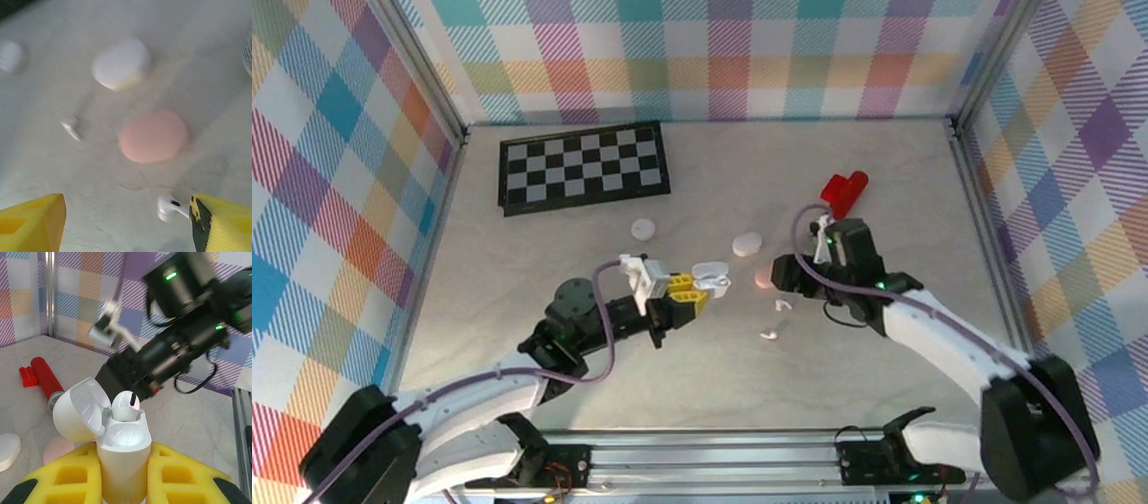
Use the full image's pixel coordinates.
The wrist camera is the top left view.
How far past the fingertips, in the pointing direction, is the pink case at (153, 136)?
8.2 cm
Relative to the gripper, is the pink case at (153, 136) on the left? Write 1 for yes and 0 for no.
0
